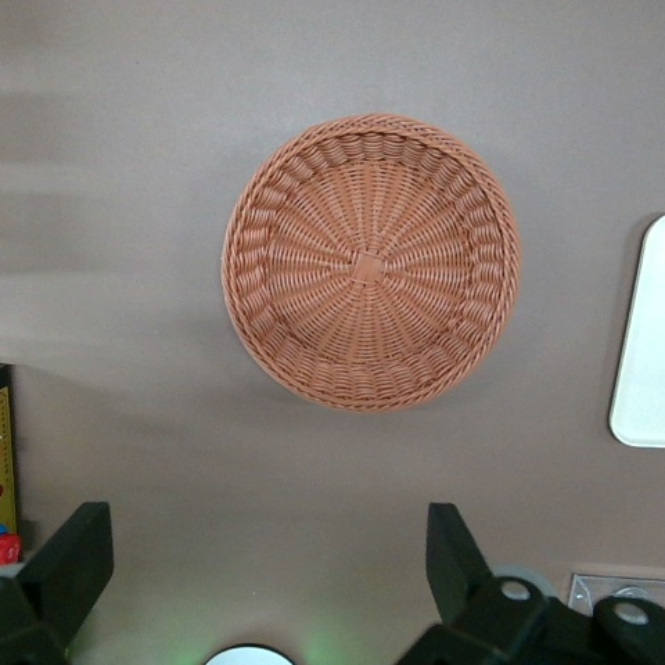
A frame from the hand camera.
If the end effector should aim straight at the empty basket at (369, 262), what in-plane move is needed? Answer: 7.3cm right, 6.5cm up
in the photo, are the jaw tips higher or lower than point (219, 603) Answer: higher
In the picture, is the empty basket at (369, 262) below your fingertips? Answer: no
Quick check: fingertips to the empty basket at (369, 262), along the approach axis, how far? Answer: 42.5cm
